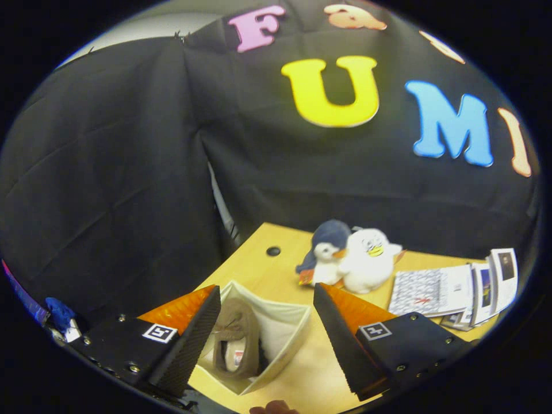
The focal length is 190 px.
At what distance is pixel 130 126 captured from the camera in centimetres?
54.9

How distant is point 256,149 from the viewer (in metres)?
0.75

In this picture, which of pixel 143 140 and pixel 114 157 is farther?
pixel 143 140

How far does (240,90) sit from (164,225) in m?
0.77

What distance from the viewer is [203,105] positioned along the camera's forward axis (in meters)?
0.73

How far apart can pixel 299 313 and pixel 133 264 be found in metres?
0.78

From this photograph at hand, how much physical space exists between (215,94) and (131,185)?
58.9 centimetres

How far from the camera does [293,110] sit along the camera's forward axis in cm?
59.4

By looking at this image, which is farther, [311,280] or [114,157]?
[114,157]

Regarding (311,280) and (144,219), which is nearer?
(311,280)

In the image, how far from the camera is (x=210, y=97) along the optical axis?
0.70 m

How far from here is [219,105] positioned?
70.3cm

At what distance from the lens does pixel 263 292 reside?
0.51 m

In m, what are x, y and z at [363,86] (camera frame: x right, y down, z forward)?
(0.282, -0.440, 0.430)

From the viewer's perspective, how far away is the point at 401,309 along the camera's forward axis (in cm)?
31.6

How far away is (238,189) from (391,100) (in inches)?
30.96

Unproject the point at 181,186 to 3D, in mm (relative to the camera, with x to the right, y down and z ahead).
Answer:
(-452, -117, 822)

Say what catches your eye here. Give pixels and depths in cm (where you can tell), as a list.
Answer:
- tan lace-up shoe (238,339)
- wooden table (268,271): 58.4 cm
- dark blue penguin (324,252): 39.6 cm
- white storage box (291,328): 34.8 cm
